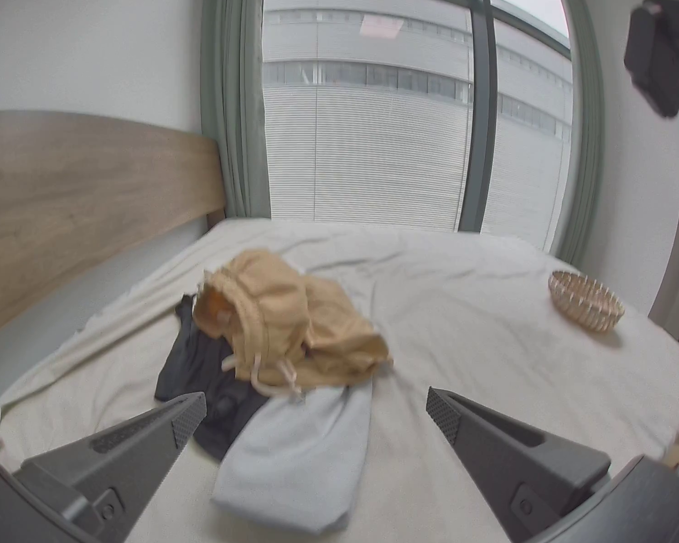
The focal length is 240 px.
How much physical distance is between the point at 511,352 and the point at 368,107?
1449 mm

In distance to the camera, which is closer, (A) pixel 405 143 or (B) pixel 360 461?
(B) pixel 360 461

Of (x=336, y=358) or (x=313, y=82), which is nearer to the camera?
(x=336, y=358)

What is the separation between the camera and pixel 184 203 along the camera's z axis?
0.832 meters

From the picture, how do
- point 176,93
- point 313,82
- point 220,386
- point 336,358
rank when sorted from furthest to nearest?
point 313,82 → point 176,93 → point 336,358 → point 220,386

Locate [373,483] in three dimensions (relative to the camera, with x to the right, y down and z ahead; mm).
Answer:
(46, 238, 210)

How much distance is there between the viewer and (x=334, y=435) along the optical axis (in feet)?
0.756

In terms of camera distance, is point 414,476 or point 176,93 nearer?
point 414,476

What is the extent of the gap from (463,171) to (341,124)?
87.1 centimetres

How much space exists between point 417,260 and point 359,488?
756 mm

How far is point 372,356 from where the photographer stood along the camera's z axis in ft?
1.110

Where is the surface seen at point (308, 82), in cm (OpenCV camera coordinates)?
(-15.7, -114.7, 119.1)

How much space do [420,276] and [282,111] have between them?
125.4 centimetres

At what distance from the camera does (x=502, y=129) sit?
1279mm

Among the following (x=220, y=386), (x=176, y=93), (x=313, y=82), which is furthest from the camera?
(x=313, y=82)

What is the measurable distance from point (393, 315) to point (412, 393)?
213mm

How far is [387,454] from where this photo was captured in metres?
0.246

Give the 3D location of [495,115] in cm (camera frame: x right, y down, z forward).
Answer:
(101.3, -97.8, 119.6)

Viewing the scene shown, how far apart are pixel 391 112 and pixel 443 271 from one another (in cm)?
111.2

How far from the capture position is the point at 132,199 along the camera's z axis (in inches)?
21.07

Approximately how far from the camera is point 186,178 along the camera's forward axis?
84.9 cm

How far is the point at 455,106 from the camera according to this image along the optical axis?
1.297 metres

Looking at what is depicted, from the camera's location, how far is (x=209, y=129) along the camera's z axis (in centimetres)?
108.4
